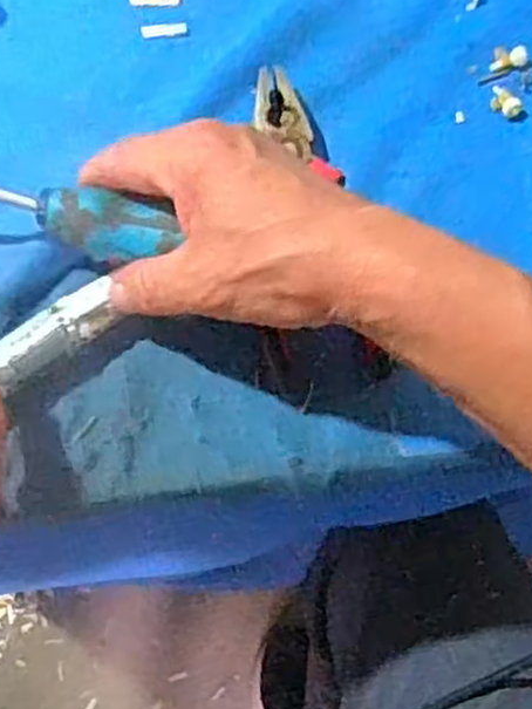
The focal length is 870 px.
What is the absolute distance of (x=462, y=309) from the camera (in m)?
0.302

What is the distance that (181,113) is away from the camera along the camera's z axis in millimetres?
442

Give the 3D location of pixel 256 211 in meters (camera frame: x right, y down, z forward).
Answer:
(-0.004, -0.049, 0.322)

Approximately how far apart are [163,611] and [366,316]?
2.318 feet

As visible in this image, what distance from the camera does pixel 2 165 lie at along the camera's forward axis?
0.436 meters

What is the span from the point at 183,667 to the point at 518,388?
0.734 metres

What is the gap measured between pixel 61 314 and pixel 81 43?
0.522ft

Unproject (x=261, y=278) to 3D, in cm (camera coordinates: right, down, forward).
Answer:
(-0.2, -2.6, 32.8)

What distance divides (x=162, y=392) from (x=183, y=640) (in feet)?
2.068

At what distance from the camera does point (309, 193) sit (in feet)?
1.065

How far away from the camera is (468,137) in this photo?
44.6cm

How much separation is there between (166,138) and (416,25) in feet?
0.617

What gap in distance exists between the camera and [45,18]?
46.2 centimetres

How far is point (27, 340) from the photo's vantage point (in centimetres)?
37.4

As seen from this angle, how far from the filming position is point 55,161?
438mm

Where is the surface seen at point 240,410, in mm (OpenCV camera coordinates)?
(-12, 27, 386)

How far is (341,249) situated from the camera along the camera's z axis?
314 mm
